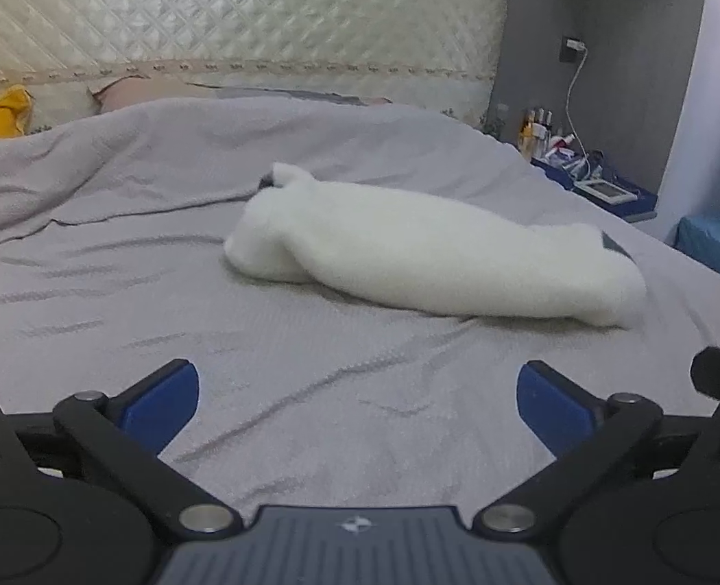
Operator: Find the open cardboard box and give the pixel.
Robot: Not in this picture.
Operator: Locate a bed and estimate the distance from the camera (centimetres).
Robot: (85, 295), 51.1 centimeters
